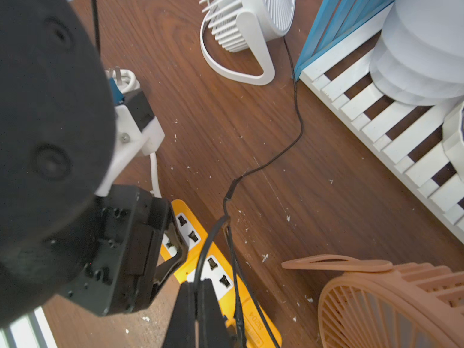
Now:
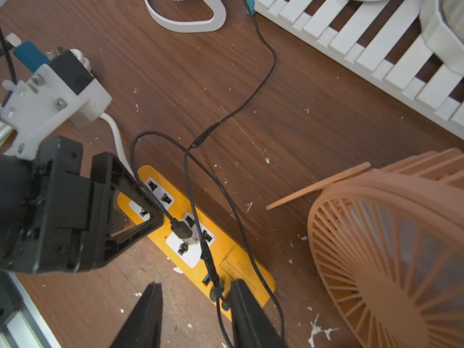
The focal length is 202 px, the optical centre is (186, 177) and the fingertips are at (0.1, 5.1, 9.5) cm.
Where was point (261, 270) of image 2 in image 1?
[271, 326]
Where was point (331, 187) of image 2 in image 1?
[352, 274]
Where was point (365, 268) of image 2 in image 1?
out of view
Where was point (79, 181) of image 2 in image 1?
[145, 231]
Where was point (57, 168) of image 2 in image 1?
[133, 219]
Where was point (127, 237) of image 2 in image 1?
[164, 277]
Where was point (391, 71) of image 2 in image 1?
[411, 168]
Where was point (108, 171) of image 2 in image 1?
[164, 219]
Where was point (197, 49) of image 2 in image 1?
[240, 98]
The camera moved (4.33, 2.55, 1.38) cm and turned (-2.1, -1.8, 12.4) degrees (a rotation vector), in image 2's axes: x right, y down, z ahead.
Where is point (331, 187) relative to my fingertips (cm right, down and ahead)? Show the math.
Match in image 1: (352, 274)
Lens distortion: small
With the camera's turn undone = (352, 274) rotated by (2.1, 1.8, -12.4) degrees = (377, 229)
Shift in x = 377 - 331 = 46 px
Pixels from centre = 377 - 186 = 191 px
Depth = (focal length * move right - pixels from centre * move ahead) / shift = (202 * 4.33 - 191 * 1.38) / 46 = (874.66 - 263.58) / 46 = 611.08 / 46 = 13.3 cm
Right of the camera = (x - centre x) * depth / focal length = (331 - 186) * 13.3 / 202 = 9.5 cm
Down from the camera = (y - centre y) * depth / focal length = (187 - 177) * 13.3 / 202 = 0.7 cm
Offset = (right, down, depth) - fingertips = (9.5, 0.7, 13.3) - (0.1, 5.1, 9.5) = (9.4, -4.4, 3.8) cm
Would closing now pinch that exact spot? no
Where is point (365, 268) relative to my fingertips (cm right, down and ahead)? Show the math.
Match in image 1: out of view, so can't triangulate
Depth by eye: about 11.8 cm
Right of the camera: about 10.5 cm
Down from the camera: about 5.0 cm
Offset = (right, down, depth) - fingertips = (10.5, 5.0, 11.8) - (0.1, 5.1, 9.5) = (10.4, -0.1, 2.3) cm
Would closing now pinch that exact spot? no
